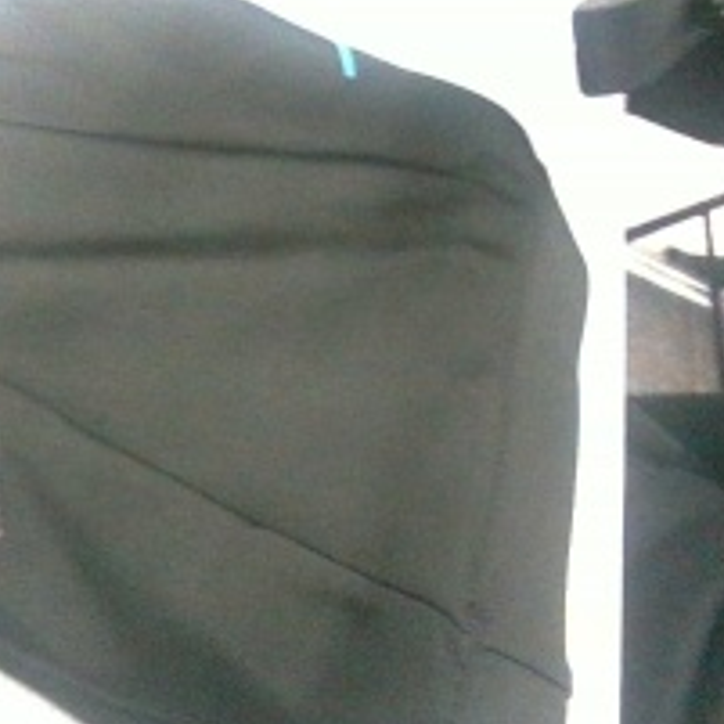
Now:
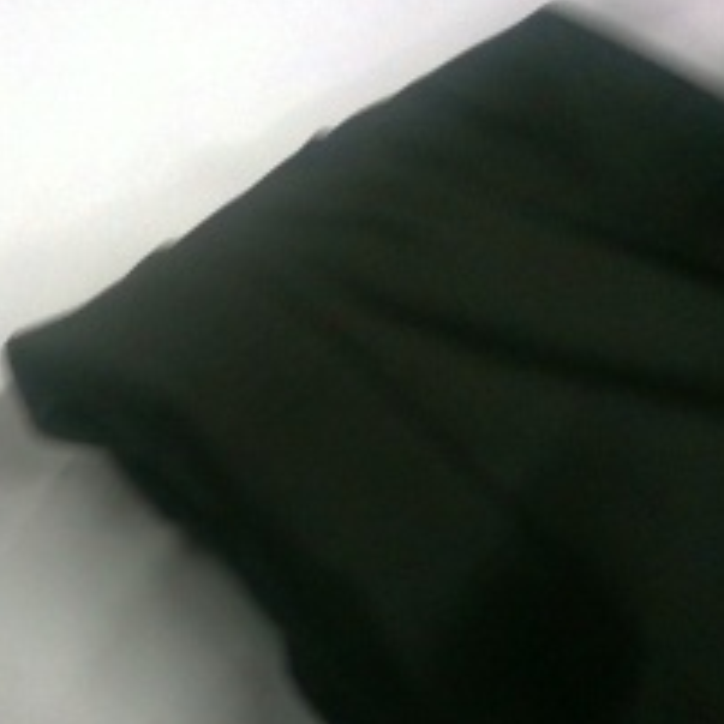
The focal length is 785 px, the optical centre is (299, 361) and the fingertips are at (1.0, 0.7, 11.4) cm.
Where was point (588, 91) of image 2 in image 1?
[98, 9]
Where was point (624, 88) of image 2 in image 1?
[141, 1]
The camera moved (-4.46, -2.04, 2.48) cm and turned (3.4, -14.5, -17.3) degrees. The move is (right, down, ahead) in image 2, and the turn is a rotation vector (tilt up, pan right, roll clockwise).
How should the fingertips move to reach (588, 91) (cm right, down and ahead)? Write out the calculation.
Match in image 1: (98, 9)
Lens distortion: small
Without the rotation = (98, 9) rotated by (-3.4, 14.5, 17.3) degrees = (402, 55)
Parallax in x = 402 - 588 = -186 px
Pixels from centre = 402 - 299 = 103 px
Depth = (focal length · move right - pixels from centre · move ahead) / parallax = (785 · (-4.46) - 103 · 2.48) / (-186) = (-3501.1 - 255.44) / (-186) = -3756.54 / (-186) = 20.2 cm
Right of the camera = (x - centre x) · depth / focal length = (588 - 299) · 20.2 / 785 = 7.4 cm
Down from the camera = (y - centre y) · depth / focal length = (91 - 361) · 20.2 / 785 = -6.9 cm
From the fingertips = (right, down, depth) - fingertips = (7.4, -6.9, 20.2) - (1.0, 0.7, 11.4) = (6.4, -7.6, 8.8) cm
Would closing now pinch that exact spot? no
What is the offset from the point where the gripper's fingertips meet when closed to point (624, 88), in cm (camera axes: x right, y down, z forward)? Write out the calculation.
Match in image 1: (141, 1)
Lens distortion: small
Without the rotation = (141, 1) rotated by (-3.4, 14.5, 17.3) degrees = (444, 56)
Parallax in x = 444 - 624 = -180 px
Pixels from centre = 444 - 299 = 145 px
Depth = (focal length · move right - pixels from centre · move ahead) / parallax = (785 · (-4.46) - 145 · 2.48) / (-180) = (-3501.1 - 359.6) / (-180) = -3860.7 / (-180) = 21.4 cm
Right of the camera = (x - centre x) · depth / focal length = (624 - 299) · 21.4 / 785 = 8.9 cm
Down from the camera = (y - centre y) · depth / focal length = (88 - 361) · 21.4 / 785 = -7.4 cm
From the fingertips = (right, down, depth) - fingertips = (8.9, -7.4, 21.4) - (1.0, 0.7, 11.4) = (7.9, -8.1, 10.0) cm
Would closing now pinch that exact spot? no
